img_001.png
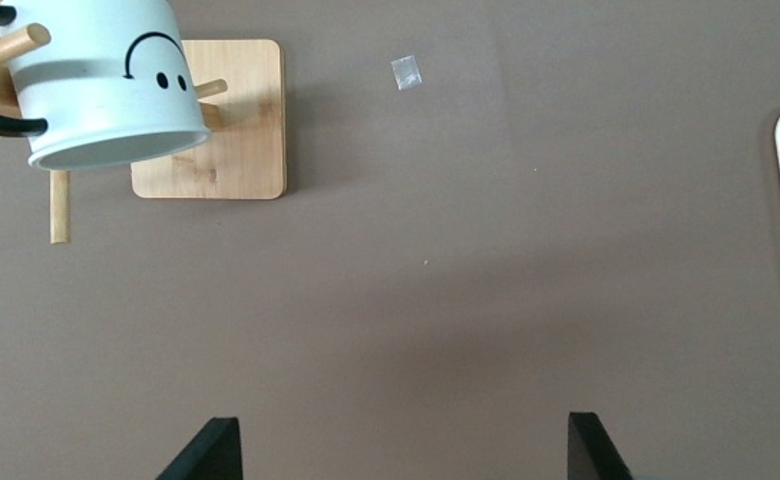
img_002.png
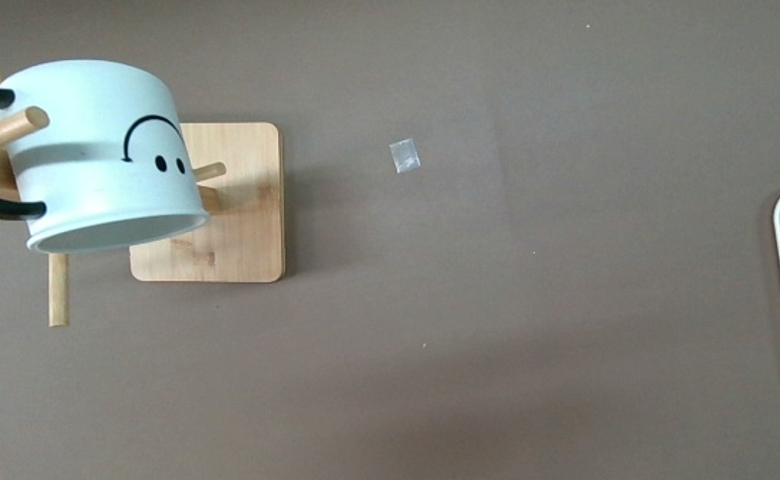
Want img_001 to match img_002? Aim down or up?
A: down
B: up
B
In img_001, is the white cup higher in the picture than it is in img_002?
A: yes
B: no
A
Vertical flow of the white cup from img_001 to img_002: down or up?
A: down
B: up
A
